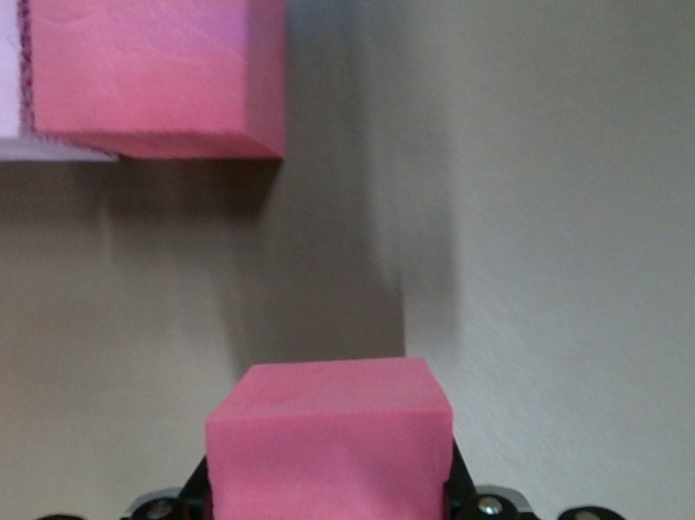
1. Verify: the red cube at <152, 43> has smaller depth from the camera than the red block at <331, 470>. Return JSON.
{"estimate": false}
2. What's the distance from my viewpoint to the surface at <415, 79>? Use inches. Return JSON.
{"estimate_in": 7.9}
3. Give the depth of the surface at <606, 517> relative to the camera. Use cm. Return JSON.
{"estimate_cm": 10.2}
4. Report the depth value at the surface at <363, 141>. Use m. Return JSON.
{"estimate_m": 0.203}
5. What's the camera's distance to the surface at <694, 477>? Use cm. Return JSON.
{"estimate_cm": 20.4}
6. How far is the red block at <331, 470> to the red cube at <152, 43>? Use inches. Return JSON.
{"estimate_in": 4.8}
